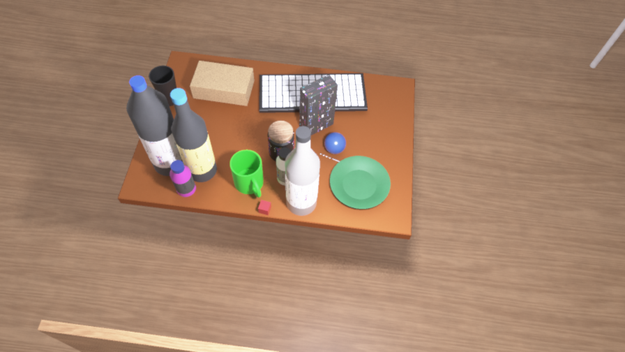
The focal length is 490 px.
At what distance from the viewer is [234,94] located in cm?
132.9

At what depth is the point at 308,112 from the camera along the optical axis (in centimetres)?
122.2

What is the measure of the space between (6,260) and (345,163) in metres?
1.380

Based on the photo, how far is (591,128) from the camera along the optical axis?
7.221 feet

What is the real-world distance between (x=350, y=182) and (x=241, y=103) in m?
0.382

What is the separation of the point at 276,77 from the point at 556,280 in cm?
130.1

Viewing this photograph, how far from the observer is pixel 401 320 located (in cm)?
174.6

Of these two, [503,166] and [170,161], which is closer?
[170,161]

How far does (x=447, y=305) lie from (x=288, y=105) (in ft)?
3.180

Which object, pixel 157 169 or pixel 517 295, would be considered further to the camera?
pixel 517 295

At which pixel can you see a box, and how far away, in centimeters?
(318,104), 121.9 centimeters

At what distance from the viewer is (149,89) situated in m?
1.025

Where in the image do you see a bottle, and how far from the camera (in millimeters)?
(192, 139), 1078 millimeters

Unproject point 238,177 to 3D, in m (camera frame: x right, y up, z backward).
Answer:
(-0.175, -0.004, -1.160)

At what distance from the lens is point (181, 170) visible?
112.9 centimetres

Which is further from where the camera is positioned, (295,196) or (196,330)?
(196,330)

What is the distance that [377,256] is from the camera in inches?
73.37

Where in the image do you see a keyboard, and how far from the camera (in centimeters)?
(287, 91), 137.3 centimeters

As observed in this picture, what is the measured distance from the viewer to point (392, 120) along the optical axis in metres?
1.356

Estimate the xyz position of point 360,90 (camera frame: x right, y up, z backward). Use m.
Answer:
(0.135, 0.242, -1.384)
